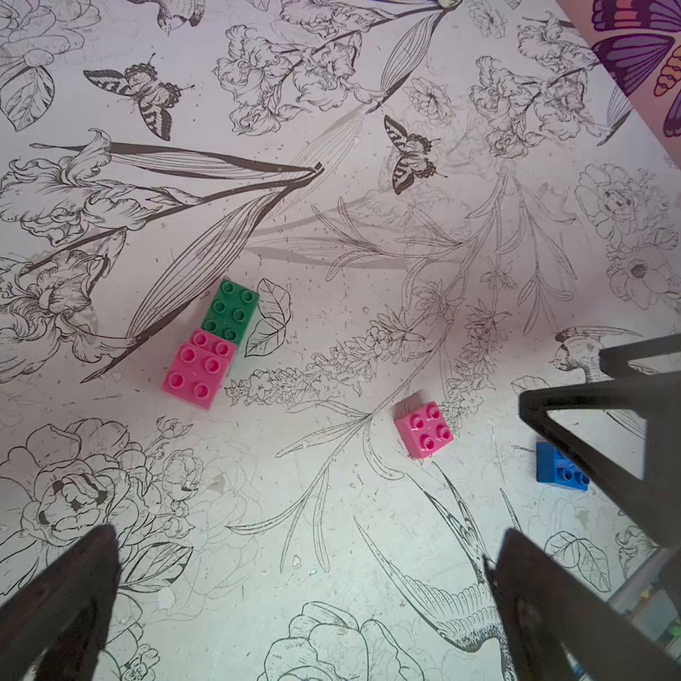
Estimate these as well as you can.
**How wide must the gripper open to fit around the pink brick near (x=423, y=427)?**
3.6 cm

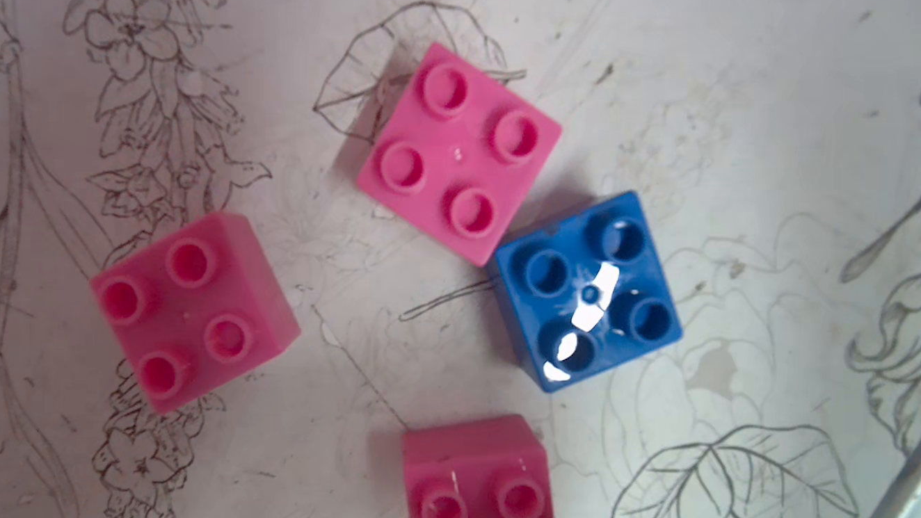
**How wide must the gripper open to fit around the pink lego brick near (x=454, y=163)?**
3.1 cm

